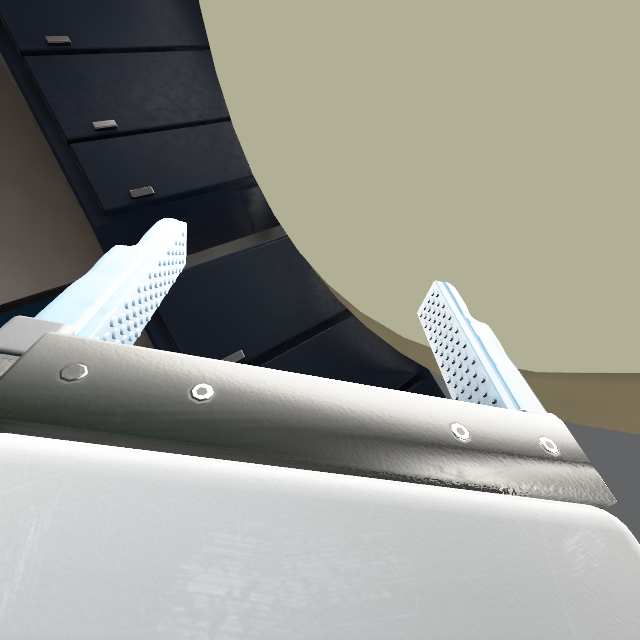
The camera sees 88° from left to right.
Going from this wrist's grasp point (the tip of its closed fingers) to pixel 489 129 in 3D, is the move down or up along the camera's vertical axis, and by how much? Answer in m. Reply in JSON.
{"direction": "up", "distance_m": 0.061}

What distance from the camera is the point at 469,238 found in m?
0.173

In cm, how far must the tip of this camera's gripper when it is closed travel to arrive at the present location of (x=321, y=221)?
13.3

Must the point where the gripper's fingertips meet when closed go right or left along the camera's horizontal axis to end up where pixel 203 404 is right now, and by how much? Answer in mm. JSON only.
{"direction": "left", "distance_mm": 17}

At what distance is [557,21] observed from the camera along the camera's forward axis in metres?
0.114

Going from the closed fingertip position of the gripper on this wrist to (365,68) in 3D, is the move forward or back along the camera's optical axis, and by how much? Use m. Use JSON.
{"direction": "forward", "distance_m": 0.030}

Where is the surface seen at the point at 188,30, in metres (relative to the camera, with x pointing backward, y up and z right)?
(-1.960, 1.710, -0.777)

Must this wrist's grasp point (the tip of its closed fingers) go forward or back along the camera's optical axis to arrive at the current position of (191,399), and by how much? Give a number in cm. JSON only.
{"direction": "back", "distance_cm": 9.4}

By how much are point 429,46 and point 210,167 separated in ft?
5.930

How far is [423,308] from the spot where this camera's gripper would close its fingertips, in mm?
55

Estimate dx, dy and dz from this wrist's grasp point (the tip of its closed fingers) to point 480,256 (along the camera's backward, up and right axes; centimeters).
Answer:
(-2.1, 1.1, 8.7)

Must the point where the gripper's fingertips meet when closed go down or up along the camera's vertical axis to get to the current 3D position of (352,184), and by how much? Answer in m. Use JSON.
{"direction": "up", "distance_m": 0.070}

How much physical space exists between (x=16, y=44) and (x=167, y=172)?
2.911 ft

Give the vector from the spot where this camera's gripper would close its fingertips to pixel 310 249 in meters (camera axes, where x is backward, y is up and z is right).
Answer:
(-0.151, 0.042, -0.005)

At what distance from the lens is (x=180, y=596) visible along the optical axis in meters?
0.036

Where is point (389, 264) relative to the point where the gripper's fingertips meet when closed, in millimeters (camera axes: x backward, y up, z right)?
(-77, 16, 51)

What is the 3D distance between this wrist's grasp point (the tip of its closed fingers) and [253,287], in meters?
1.476

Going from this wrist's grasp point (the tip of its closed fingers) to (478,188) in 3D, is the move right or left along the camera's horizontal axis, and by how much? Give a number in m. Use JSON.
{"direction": "right", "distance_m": 0.079}

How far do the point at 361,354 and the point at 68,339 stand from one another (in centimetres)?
165.0

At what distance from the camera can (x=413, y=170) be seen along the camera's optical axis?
0.183 meters
